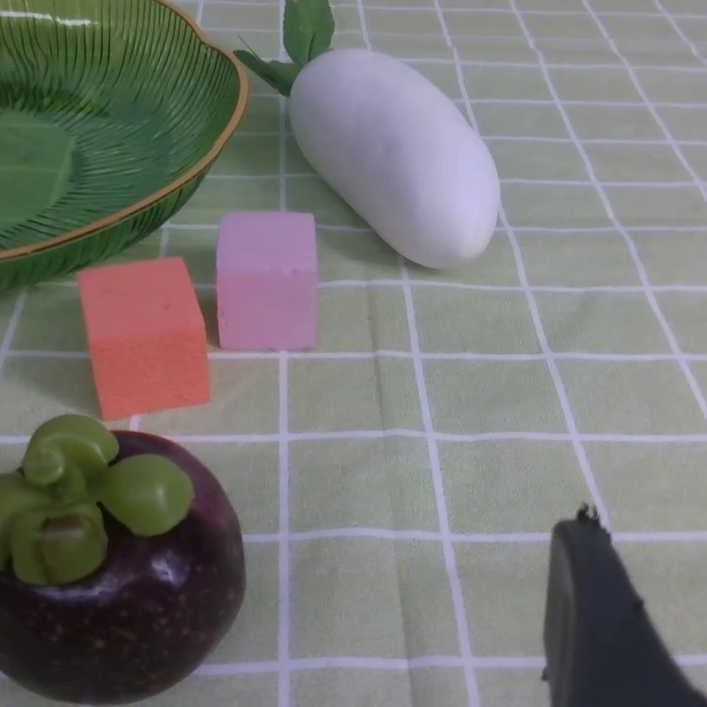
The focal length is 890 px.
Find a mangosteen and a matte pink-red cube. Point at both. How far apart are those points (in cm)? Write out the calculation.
Mangosteen: pixel (102, 572), depth ~ 18.8 cm
Matte pink-red cube: pixel (268, 246), depth ~ 29.8 cm
Offset in the image plane ~ 8.8 cm
Depth offset = 29.8 - 18.8 = 11.0 cm
Total distance = sqrt(offset in the image plane**2 + depth offset**2) = sqrt(8.8**2 + 11.0**2) = 14.1 cm
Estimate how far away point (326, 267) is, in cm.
34.9
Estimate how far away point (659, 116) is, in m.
0.450
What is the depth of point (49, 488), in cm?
19.1
